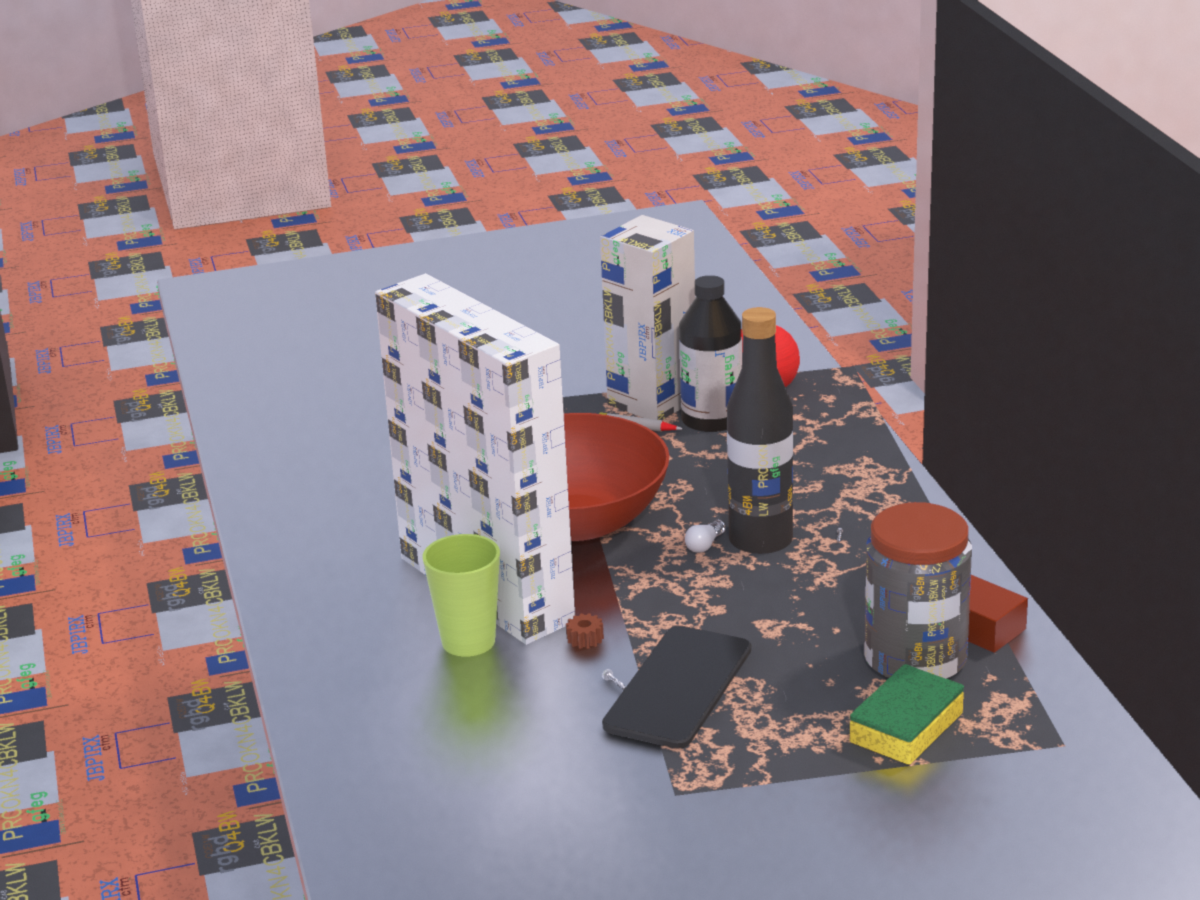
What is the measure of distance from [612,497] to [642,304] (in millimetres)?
212

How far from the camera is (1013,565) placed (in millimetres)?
2860

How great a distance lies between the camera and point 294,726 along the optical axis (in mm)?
1880

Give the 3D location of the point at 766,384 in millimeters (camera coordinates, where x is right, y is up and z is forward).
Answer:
(149, 59, 2015)

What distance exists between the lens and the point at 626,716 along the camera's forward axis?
6.095 ft

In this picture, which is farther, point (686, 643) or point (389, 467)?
point (389, 467)

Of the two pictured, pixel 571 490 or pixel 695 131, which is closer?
pixel 571 490

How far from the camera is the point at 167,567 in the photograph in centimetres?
360.6

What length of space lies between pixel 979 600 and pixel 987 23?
96.8cm

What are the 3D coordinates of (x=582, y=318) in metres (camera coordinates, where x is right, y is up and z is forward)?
(-0.020, 0.148, 2.543)

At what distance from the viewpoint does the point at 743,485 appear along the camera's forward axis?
2.06 metres

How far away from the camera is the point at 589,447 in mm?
2207

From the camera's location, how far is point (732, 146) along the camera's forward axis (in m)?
5.10

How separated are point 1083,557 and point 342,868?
4.001 ft

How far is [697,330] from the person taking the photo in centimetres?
224.8

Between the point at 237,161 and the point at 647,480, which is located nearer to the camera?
the point at 647,480

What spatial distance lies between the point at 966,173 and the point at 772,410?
0.89 metres
